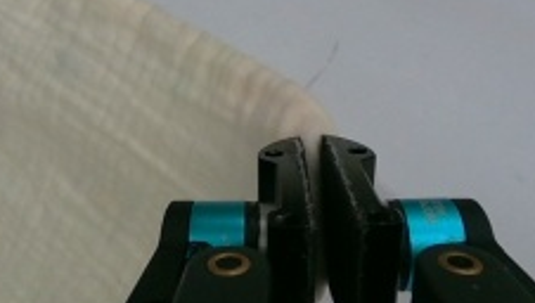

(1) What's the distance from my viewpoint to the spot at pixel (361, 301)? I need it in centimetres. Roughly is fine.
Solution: Approximately 8 cm.
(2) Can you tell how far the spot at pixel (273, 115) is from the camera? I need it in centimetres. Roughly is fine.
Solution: Approximately 16 cm.
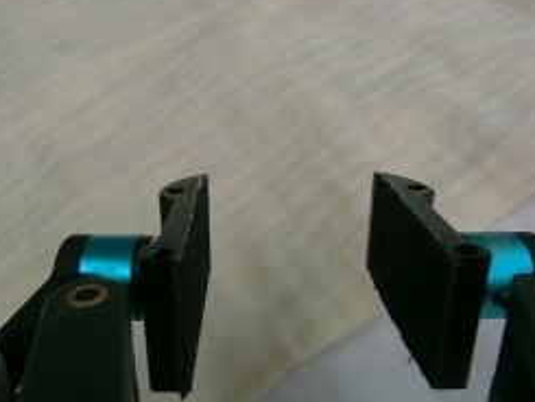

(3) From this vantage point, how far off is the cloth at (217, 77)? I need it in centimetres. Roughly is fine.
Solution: Approximately 19 cm.
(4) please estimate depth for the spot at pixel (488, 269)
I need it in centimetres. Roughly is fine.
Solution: Approximately 7 cm.
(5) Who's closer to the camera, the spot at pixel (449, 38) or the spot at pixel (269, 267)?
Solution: The spot at pixel (269, 267).
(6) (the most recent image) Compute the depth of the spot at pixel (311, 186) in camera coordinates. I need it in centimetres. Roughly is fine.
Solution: Approximately 16 cm.
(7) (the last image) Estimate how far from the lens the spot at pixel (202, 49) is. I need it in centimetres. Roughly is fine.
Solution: Approximately 20 cm.
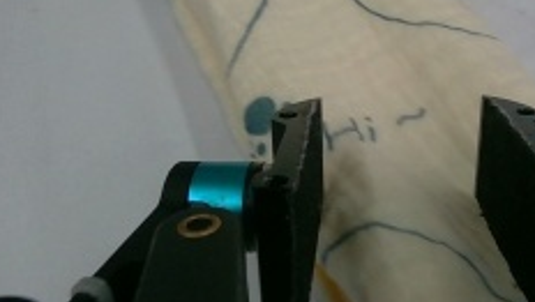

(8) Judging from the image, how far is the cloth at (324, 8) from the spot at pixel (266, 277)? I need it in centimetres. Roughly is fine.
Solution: Approximately 11 cm.
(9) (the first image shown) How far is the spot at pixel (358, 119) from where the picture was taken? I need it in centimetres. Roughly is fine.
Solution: Approximately 20 cm.
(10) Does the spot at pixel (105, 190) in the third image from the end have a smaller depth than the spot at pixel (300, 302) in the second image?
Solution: No.
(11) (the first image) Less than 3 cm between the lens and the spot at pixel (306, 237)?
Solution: No.
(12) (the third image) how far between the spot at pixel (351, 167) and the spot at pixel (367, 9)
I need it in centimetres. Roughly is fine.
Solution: Approximately 7 cm.
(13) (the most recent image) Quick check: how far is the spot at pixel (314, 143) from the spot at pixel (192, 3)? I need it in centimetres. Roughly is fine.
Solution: Approximately 10 cm.
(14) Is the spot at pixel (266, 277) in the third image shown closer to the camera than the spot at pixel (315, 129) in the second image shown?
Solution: Yes.
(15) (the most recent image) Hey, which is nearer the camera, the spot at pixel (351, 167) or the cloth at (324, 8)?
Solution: The spot at pixel (351, 167).
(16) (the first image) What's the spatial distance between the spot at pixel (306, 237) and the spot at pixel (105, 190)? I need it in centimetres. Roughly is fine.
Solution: Approximately 12 cm.
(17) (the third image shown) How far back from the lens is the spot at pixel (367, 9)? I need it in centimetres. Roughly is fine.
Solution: Approximately 15 cm.
